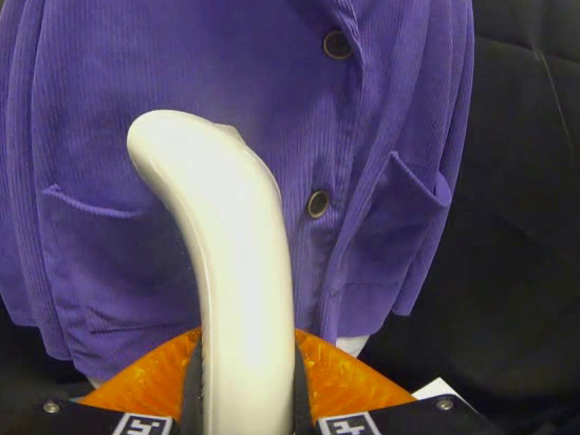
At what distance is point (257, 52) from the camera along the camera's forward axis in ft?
0.618

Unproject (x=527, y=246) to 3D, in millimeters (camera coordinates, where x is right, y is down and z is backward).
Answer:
(478, 80, -574)

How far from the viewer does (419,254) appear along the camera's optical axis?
335 millimetres

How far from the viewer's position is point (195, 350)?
0.113 meters

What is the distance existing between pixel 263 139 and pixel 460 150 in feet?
0.641

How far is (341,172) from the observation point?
24.2 cm

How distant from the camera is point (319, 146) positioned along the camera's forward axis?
229 mm

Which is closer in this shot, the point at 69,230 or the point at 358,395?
the point at 358,395

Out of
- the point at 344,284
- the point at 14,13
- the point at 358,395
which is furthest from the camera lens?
the point at 344,284

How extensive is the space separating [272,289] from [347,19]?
0.182 metres

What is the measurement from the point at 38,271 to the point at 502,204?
750mm

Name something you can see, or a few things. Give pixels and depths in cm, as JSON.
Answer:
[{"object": "purple jacket", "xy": [193, 54], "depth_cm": 17.5}, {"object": "steamer", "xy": [226, 286], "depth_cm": 11.2}]

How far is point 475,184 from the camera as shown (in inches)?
26.30

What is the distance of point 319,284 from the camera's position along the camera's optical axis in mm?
270

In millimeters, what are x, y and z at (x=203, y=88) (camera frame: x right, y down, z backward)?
(-51, -88, -189)

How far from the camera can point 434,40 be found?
8.67 inches

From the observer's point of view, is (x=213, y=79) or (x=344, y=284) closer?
(x=213, y=79)

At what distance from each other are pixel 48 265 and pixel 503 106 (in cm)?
78.0
